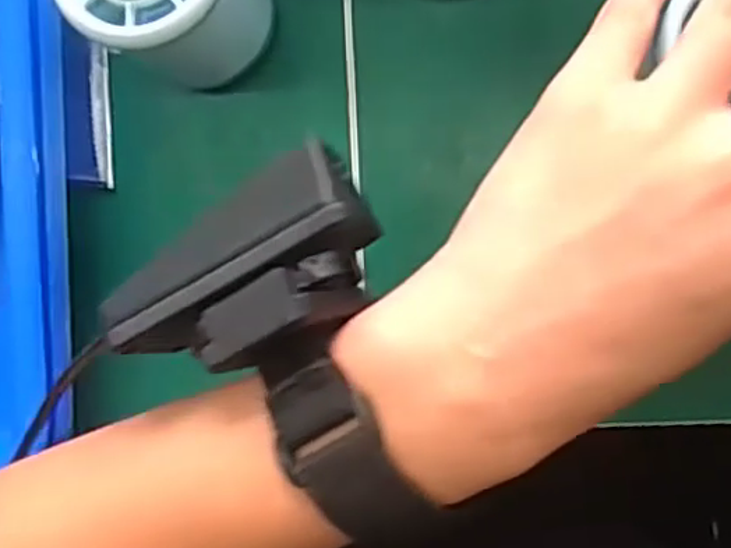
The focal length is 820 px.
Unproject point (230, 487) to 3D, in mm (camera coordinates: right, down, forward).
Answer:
(-32, 53, 214)

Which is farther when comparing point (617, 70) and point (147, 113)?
point (147, 113)

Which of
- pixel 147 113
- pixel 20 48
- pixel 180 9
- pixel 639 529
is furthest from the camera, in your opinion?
pixel 639 529

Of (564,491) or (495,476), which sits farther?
(564,491)

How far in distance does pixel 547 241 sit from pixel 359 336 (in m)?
0.053

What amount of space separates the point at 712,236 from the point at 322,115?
0.175m

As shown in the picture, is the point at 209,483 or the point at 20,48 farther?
the point at 20,48

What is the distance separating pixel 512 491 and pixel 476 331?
23.5cm

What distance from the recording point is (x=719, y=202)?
0.187 metres

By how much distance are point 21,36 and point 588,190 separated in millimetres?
212

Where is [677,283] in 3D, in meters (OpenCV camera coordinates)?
(0.076, 0.003, 0.190)

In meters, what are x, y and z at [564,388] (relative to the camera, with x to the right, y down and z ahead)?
(0.050, 0.029, 0.199)

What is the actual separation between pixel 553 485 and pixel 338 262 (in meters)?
0.246

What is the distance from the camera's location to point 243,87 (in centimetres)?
32.9

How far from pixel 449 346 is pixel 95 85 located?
0.206 meters

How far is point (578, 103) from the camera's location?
0.206m

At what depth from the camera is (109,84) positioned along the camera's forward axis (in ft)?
1.106

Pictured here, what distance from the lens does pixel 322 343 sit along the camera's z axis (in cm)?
21.1

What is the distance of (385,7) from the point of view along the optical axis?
0.317 metres

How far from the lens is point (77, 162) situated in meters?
0.333

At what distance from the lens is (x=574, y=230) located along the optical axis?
19.5 centimetres

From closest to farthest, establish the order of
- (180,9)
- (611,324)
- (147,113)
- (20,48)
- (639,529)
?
(611,324)
(180,9)
(20,48)
(147,113)
(639,529)

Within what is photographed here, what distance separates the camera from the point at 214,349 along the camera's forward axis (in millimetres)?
211
